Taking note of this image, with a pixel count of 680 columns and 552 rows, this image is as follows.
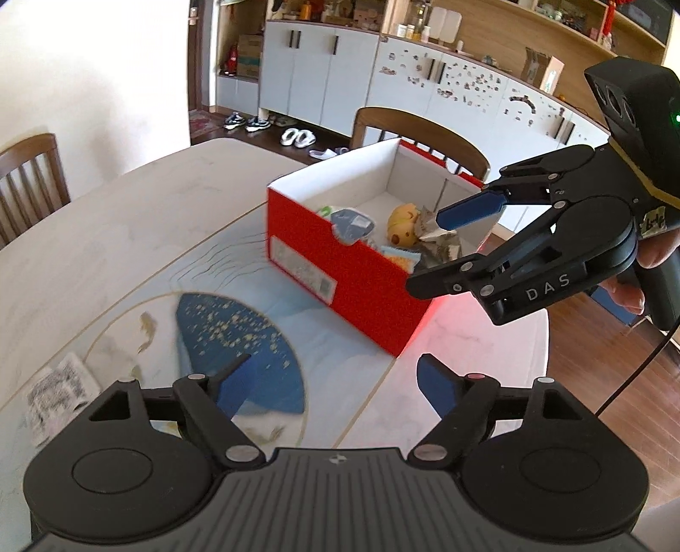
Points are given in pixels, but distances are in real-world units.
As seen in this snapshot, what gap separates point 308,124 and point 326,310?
2.446 meters

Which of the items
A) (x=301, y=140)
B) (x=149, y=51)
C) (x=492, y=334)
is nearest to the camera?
(x=492, y=334)

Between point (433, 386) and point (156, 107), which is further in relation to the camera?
point (156, 107)

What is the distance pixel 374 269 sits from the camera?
0.953 ft

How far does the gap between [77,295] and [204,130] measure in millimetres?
2541

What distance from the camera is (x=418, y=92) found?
5.539ft

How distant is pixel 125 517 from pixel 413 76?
6.892 feet

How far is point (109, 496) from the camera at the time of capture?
3.6 centimetres

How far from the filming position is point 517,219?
1.802 metres

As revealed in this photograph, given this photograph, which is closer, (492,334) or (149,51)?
(492,334)

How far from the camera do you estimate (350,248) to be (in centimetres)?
29.7

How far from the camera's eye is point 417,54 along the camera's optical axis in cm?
153.9

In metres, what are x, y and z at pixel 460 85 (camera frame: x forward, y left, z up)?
(1.526, -0.705, 1.115)

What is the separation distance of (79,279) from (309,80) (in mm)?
2212

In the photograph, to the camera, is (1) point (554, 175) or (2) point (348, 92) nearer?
(1) point (554, 175)

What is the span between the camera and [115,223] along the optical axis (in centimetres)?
40.5

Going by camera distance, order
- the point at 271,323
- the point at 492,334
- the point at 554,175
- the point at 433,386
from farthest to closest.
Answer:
the point at 492,334 → the point at 271,323 → the point at 554,175 → the point at 433,386

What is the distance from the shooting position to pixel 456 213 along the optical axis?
20.3cm

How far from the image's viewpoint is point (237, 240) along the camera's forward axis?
0.421 metres

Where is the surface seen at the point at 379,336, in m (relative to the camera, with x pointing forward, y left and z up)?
(0.335, -0.042, -0.065)

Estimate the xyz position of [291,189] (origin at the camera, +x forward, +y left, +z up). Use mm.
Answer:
(362, 56, 101)

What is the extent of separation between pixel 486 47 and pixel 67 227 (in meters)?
2.281

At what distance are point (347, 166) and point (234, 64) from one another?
265.3cm
